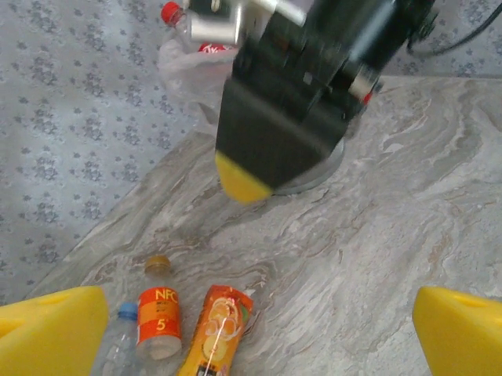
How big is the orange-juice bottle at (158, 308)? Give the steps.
True size ≈ 15.5 cm
Endpoints: (158, 255), (158, 359)
Size in the image = 359 − 255 = 104 px
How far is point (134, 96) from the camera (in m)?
0.672
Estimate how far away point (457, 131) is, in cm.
53.3
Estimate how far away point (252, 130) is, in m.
0.144
